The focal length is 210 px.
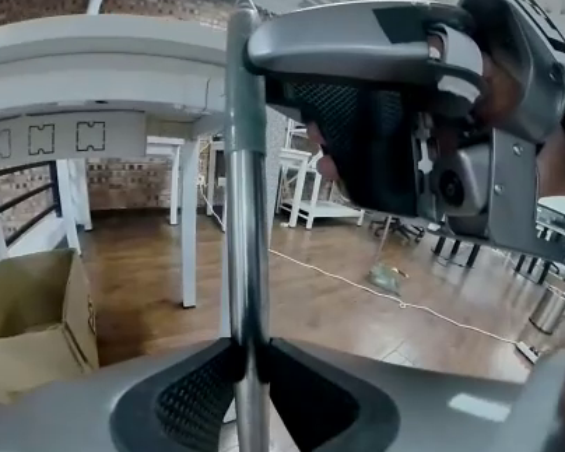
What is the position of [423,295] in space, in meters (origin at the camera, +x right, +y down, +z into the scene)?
(0.929, 0.433, 1.235)

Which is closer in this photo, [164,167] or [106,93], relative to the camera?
[106,93]

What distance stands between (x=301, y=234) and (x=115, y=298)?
5.010ft

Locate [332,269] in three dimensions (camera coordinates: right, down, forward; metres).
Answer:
(0.331, 0.282, 1.373)

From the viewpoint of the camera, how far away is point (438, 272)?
167.4 cm

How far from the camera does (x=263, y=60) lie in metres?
0.091

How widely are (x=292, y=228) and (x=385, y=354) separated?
1.435 metres

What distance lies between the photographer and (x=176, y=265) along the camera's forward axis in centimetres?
105.4

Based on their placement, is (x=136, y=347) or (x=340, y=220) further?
(x=340, y=220)

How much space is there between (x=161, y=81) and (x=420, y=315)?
54.14 inches

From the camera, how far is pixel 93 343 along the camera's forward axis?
41.4 centimetres

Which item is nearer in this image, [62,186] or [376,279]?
[62,186]

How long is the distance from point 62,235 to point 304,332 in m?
1.691

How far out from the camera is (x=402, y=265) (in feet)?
5.451

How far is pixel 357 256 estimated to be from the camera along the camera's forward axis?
1.656 m

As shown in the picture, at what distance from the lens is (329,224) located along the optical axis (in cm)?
243.1

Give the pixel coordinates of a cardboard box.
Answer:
(27, 321)

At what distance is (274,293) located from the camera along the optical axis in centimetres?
100.0
